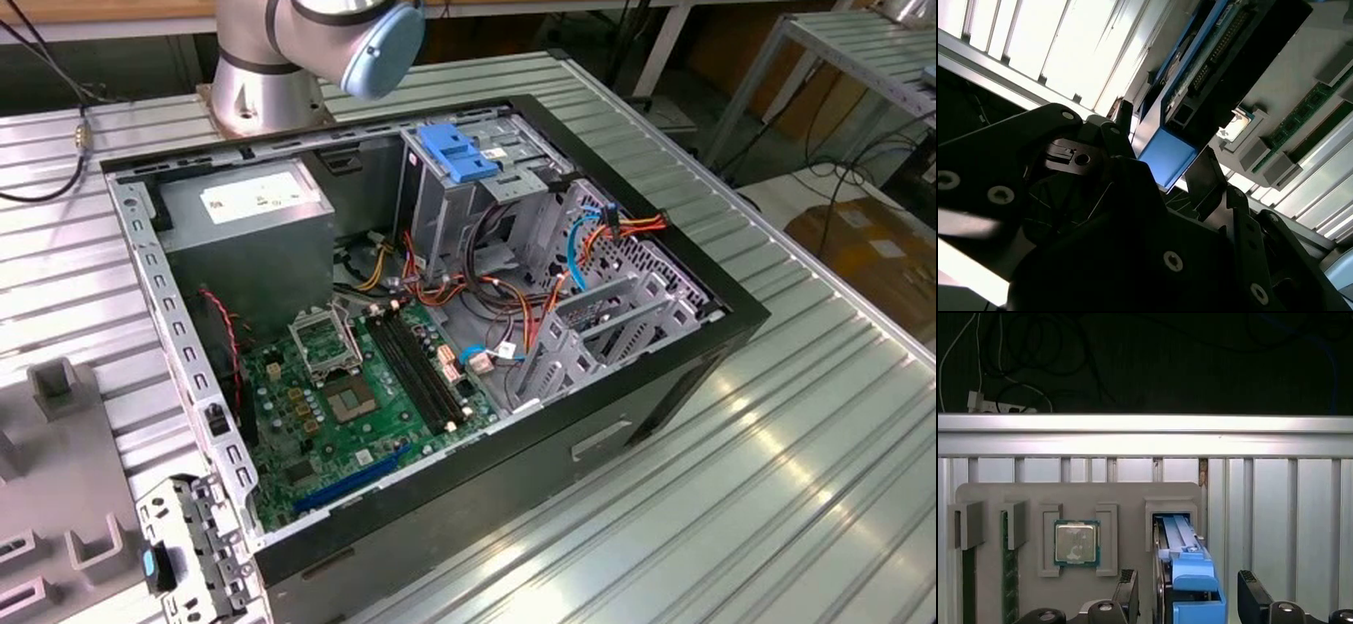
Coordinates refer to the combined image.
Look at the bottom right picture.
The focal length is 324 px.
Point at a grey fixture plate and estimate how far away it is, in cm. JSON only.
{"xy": [1127, 496], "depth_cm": 27.3}
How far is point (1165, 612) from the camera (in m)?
0.125
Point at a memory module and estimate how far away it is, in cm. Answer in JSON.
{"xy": [1008, 572], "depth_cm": 25.1}
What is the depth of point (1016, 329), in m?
1.093
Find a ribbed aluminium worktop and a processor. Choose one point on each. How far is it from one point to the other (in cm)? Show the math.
Ribbed aluminium worktop: at (1315, 519), depth ~ 28.7 cm
Processor: at (1076, 542), depth ~ 25.9 cm
Gap across the image ~ 20.7 cm
Depth gap = 28.7 - 25.9 = 2.8 cm
Distance = sqrt(gap across the image**2 + depth gap**2) = sqrt(20.7**2 + 2.8**2) = 20.9 cm
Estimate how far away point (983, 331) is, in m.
1.093
